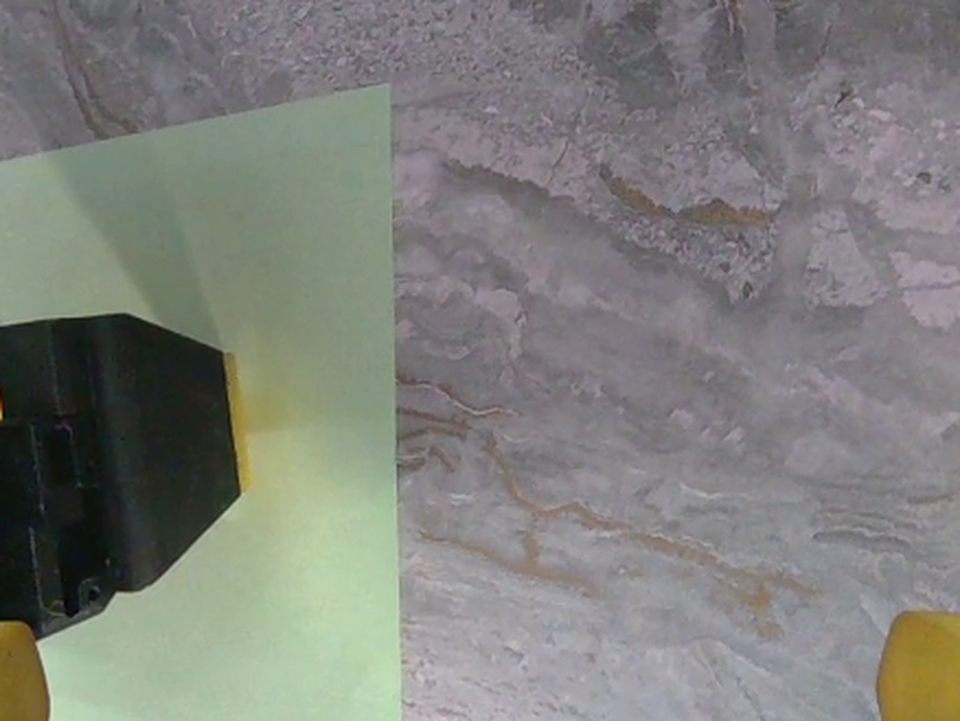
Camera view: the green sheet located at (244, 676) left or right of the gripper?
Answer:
Left
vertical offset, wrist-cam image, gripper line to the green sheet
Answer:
12.1 cm down
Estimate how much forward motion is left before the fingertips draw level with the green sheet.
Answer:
11.1 cm
